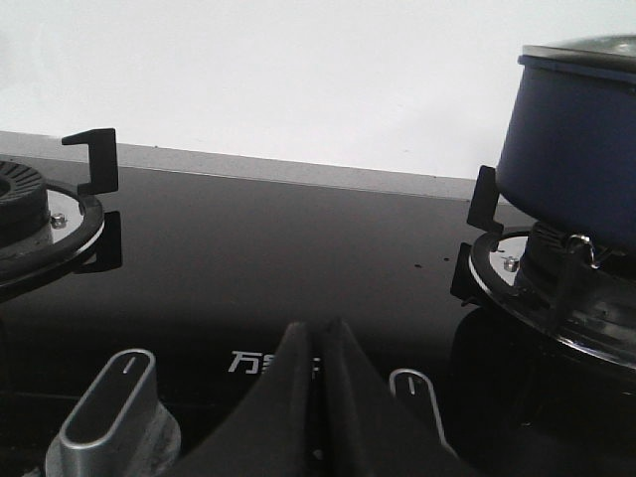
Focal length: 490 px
**Question:** how far away is point (x=546, y=241) from the camera in this shot
I need it in inches.
**Answer:** Along the camera's viewing axis, point (x=546, y=241) is 12.3 inches out.

**Question:** how far away is point (x=7, y=17) from the camera in this shot
I need it in inches.
**Answer:** Along the camera's viewing axis, point (x=7, y=17) is 19.9 inches out.

**Question:** how far away is point (x=211, y=81) from the camera in this shot
I need it in inches.
**Answer:** Along the camera's viewing axis, point (x=211, y=81) is 21.0 inches out.

